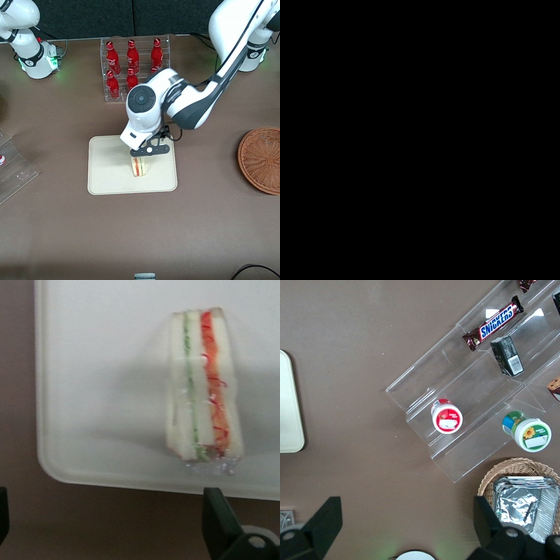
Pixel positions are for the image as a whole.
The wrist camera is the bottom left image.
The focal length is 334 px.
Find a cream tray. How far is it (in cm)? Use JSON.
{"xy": [106, 347], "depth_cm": 33.8}
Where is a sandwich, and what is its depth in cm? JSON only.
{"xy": [204, 389], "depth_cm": 31.1}
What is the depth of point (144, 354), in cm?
33.7
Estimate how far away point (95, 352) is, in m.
0.340
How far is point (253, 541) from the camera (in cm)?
10.3
